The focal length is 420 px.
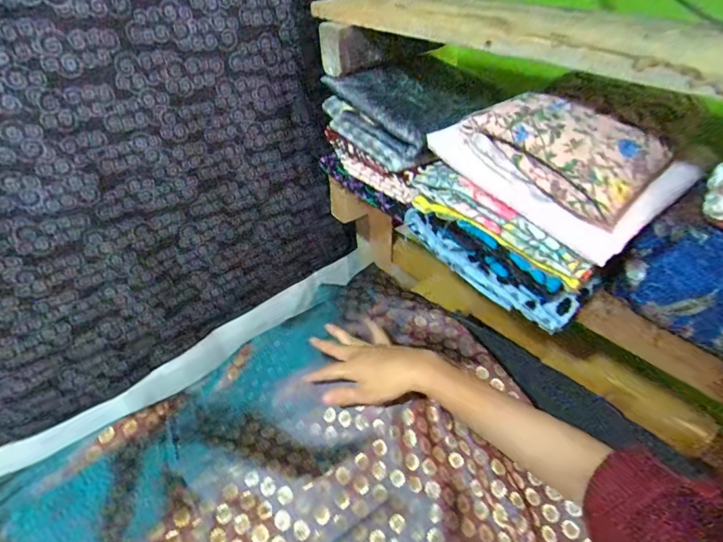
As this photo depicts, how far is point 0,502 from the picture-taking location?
0.439 m

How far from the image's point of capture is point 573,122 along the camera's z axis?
0.369 metres

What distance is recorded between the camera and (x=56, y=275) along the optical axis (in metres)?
0.501

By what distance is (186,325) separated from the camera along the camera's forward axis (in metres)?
0.661

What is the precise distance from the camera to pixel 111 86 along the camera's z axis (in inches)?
17.77

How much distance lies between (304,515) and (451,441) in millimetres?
180

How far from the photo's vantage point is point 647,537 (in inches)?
15.09

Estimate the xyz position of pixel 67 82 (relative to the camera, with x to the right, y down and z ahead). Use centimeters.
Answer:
(-29.8, -19.2, 42.3)

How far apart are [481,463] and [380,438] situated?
0.114 meters

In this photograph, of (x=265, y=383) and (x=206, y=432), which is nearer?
(x=206, y=432)

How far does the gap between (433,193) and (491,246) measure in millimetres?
85

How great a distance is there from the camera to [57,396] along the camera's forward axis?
570 millimetres

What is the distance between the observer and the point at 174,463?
0.476 m

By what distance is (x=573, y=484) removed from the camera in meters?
0.399

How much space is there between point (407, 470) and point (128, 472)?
311mm

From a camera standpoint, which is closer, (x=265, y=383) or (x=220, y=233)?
(x=265, y=383)

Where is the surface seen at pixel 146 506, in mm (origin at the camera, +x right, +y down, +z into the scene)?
(-221, 242, 427)

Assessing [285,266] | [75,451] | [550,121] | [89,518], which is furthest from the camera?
[285,266]

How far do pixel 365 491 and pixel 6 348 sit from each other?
0.457 metres

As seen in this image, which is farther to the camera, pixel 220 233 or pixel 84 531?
pixel 220 233

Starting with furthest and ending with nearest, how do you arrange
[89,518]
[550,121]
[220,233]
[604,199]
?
[220,233] > [89,518] > [550,121] > [604,199]

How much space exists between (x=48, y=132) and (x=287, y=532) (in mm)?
480

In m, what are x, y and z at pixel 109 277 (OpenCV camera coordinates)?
(-0.329, 0.008, 0.543)
